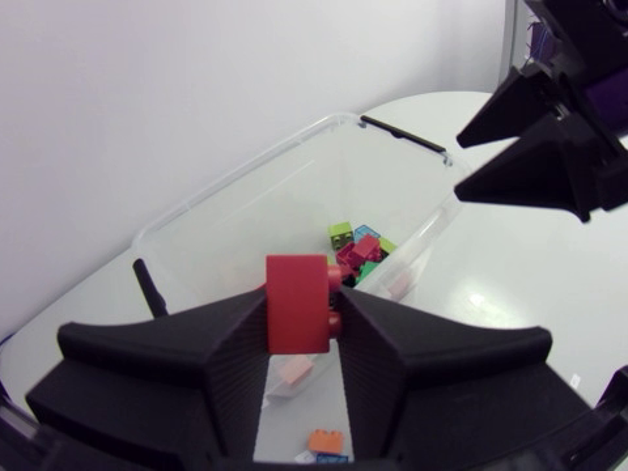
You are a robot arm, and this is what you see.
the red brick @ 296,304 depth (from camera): 9.4 cm
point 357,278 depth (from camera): 32.7 cm
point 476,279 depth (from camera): 35.8 cm
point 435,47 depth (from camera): 72.3 cm
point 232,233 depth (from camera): 31.0 cm
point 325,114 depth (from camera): 63.3 cm
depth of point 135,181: 44.2 cm
